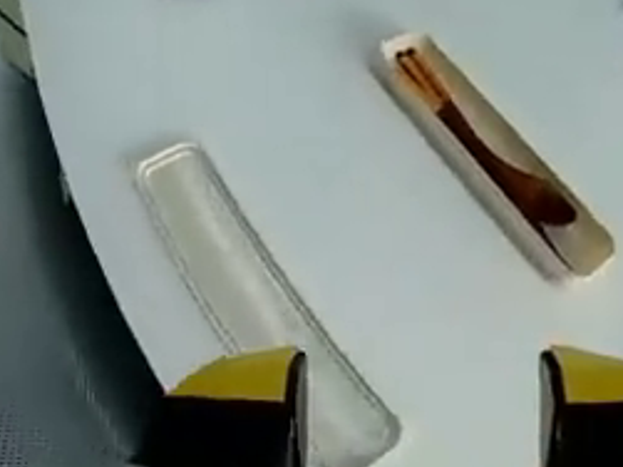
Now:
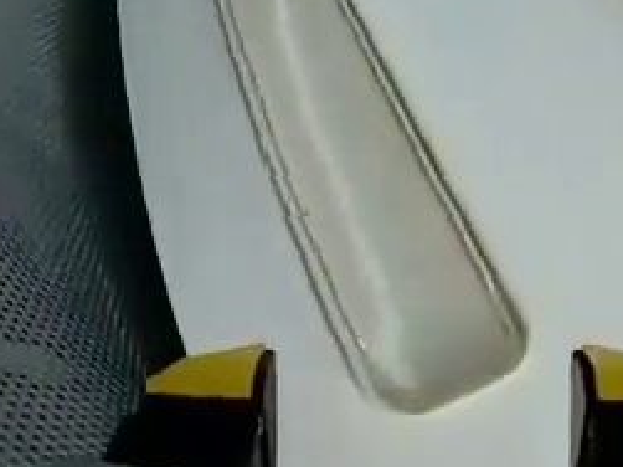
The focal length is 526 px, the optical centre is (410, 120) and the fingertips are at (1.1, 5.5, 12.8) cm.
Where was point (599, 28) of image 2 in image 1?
[425, 207]
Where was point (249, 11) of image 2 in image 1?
[189, 246]
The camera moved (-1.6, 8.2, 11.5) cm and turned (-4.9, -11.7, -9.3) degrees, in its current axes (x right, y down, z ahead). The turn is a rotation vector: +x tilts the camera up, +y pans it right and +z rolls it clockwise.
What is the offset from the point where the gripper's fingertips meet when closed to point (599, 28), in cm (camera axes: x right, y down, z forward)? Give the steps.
Same point in image 1: (425, 207)
Lens distortion: small
Corrected for the turn = (425, 207) rotated by (4.9, 11.7, 9.3) degrees = (522, 173)
Disparity in y = 173 - 28 = 145 px
Pixels from centre = 173 - 120 = 53 px
Depth = (focal length * move down - pixels from centre * move ahead) / disparity = (526 * 8.2 - 53 * 11.5) / 145 = (4313.2 - 609.5) / 145 = 3703.7 / 145 = 25.5 cm
Right of the camera ≈ 9.7 cm
Down from the camera ≈ -4.7 cm
From the fingertips = (right, down, depth) - fingertips = (9.7, -4.7, 25.5) - (1.1, 5.5, 12.8) = (8.6, -10.2, 12.7) cm
If I closed now, would that point be between the fingertips? no
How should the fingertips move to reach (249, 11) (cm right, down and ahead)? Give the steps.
Same point in image 1: (189, 246)
Lens distortion: too large to triangulate
Depth ≈ 21.9 cm
Right of the camera ≈ -7.0 cm
Down from the camera ≈ -4.8 cm
From the fingertips = (right, down, depth) - fingertips = (-7.0, -4.8, 21.9) - (1.1, 5.5, 12.8) = (-8.1, -10.3, 9.1) cm
If I closed now, would that point be between the fingertips? no
